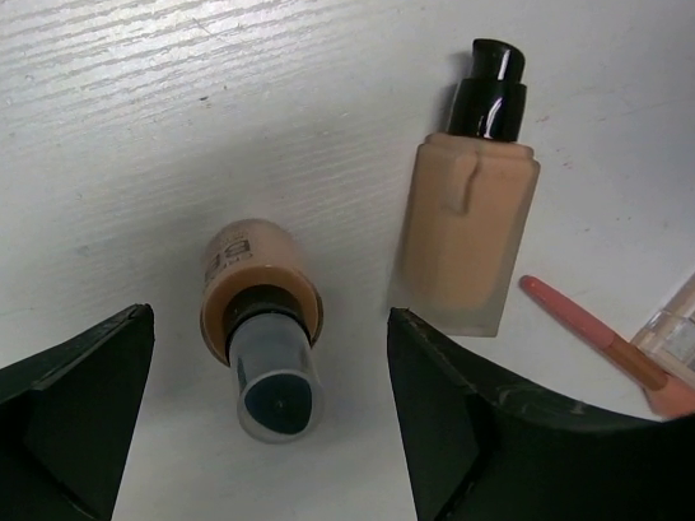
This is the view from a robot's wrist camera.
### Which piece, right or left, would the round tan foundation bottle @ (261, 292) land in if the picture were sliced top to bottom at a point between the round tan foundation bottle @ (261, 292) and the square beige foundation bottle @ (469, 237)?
Left.

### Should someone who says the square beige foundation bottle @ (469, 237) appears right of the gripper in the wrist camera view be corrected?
No.

